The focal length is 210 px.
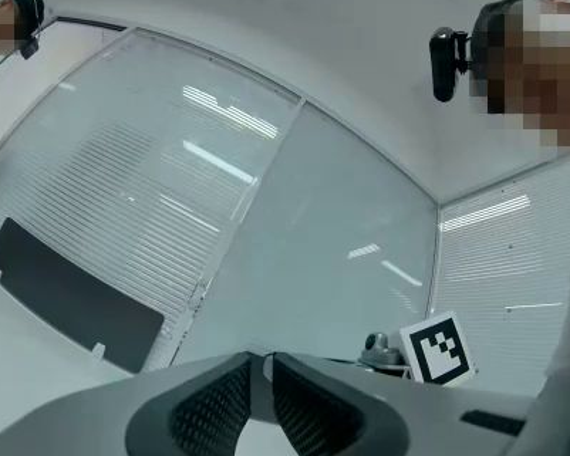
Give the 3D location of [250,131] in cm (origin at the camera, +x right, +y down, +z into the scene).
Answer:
(-16.6, -49.7, 105.1)

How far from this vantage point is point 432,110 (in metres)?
1.876

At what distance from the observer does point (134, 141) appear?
2.633 ft

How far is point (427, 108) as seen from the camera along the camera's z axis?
191.2cm

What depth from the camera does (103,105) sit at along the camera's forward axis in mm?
781

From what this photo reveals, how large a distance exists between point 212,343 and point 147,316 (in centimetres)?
26.2

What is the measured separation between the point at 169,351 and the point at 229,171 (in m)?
0.787

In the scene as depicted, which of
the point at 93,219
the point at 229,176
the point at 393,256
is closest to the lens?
the point at 93,219

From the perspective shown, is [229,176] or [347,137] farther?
[347,137]

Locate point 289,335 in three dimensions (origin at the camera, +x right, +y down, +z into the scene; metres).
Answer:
(0.024, 0.449, 0.826)

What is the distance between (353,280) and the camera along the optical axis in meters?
1.027

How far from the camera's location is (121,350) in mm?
547

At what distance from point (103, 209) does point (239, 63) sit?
114.2 centimetres

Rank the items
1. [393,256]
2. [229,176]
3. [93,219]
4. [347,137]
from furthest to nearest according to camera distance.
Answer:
1. [347,137]
2. [393,256]
3. [229,176]
4. [93,219]

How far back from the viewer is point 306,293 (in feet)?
2.988

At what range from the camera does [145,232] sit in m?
0.725

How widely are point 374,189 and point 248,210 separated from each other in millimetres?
808

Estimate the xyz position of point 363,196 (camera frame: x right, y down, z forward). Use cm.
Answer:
(45.0, -18.3, 121.8)

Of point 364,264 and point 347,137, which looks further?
point 347,137

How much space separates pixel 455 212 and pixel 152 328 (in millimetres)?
1985

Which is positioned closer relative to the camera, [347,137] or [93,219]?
[93,219]

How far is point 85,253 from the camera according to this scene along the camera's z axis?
60.7cm

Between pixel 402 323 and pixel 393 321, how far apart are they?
0.092m
